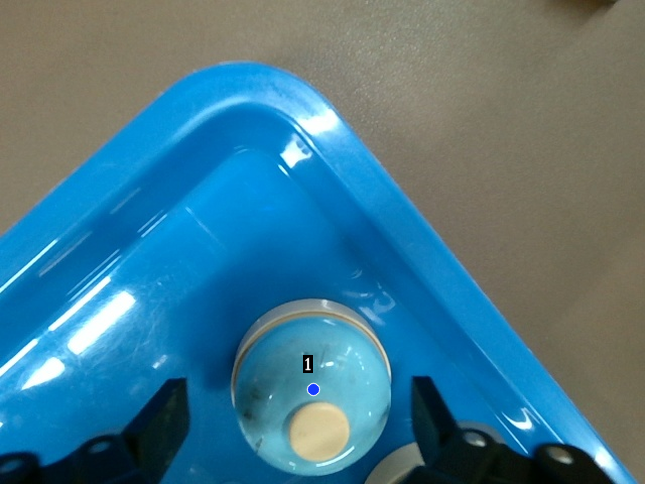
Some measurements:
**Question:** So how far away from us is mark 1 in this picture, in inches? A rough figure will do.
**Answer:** 5 inches

